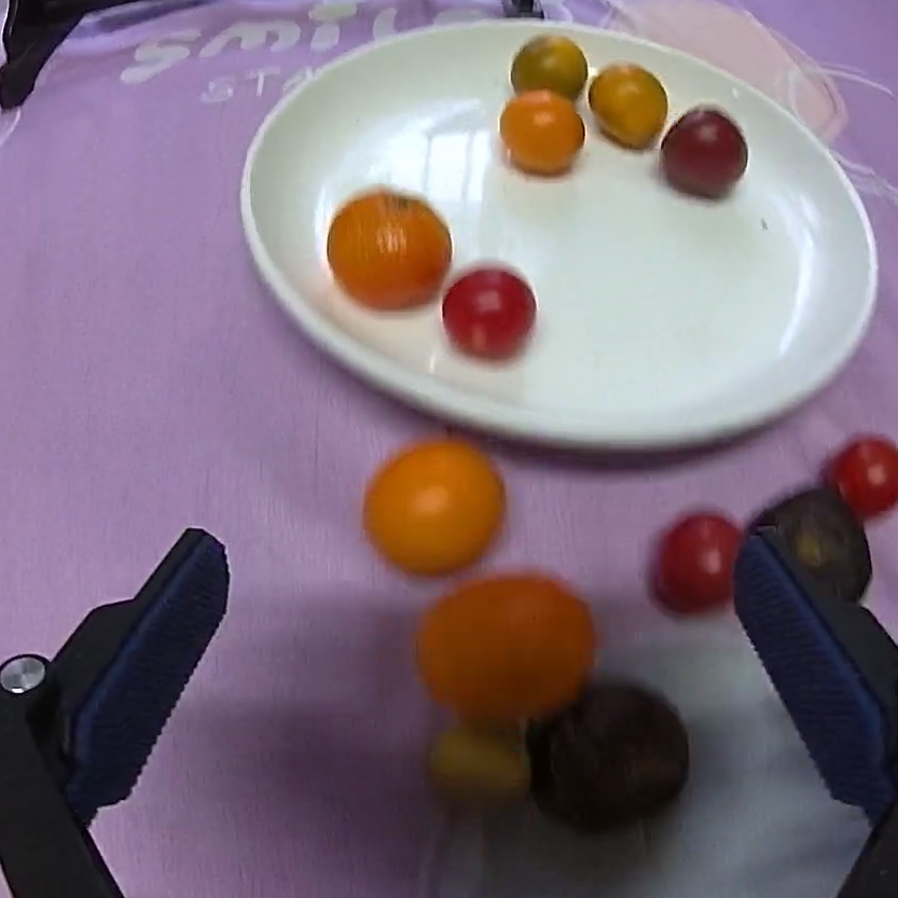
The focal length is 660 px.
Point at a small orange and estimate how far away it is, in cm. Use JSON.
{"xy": [389, 244], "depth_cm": 21.3}
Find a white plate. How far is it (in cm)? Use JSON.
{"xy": [682, 317], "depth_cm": 24.3}
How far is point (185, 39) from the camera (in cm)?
36.4
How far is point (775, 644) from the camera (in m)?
0.092
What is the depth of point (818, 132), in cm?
32.6
